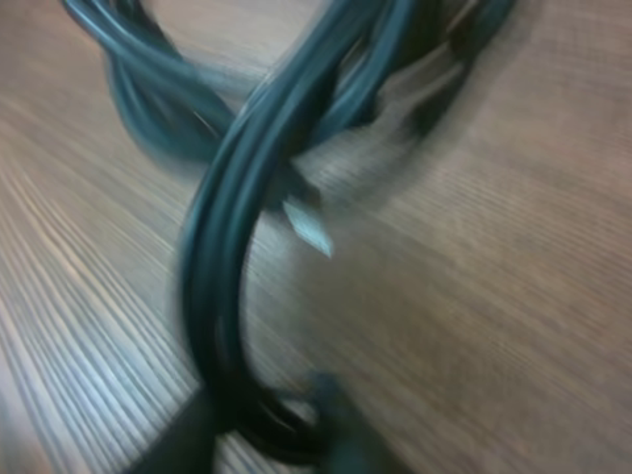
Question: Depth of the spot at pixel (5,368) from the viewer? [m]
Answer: It's about 0.287 m away.

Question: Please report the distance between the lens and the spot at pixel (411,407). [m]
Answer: 0.193 m, roughly.

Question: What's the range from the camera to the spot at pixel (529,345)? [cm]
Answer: Roughly 18.5 cm from the viewpoint.

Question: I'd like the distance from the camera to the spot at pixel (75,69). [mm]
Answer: It's roughly 363 mm from the lens.

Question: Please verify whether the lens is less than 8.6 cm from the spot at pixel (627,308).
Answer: No

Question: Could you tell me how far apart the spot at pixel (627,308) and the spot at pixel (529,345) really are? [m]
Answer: Best guess: 0.038 m.

